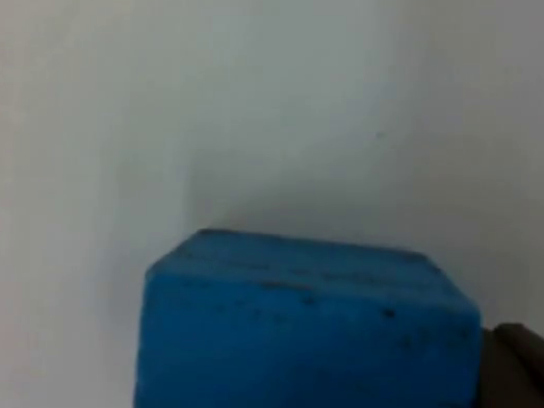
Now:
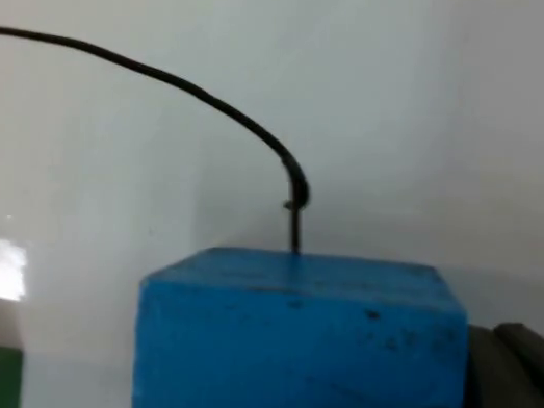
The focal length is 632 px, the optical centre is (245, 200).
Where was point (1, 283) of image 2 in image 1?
out of view
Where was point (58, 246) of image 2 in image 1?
out of view
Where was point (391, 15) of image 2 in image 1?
out of view
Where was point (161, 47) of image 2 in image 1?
out of view
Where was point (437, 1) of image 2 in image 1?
out of view
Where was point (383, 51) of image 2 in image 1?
[6, 24]
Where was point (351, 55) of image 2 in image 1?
out of view
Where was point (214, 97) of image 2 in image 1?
out of view
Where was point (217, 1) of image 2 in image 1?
out of view
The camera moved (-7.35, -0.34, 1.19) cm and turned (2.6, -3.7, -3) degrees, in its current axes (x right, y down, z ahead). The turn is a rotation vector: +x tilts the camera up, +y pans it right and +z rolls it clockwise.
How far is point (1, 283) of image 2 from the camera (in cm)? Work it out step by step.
Match in image 1: out of view, so can't triangulate
Depth ≈ 15.8 cm
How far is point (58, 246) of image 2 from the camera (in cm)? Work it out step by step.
Match in image 1: out of view, so can't triangulate
Depth ≈ 15.5 cm
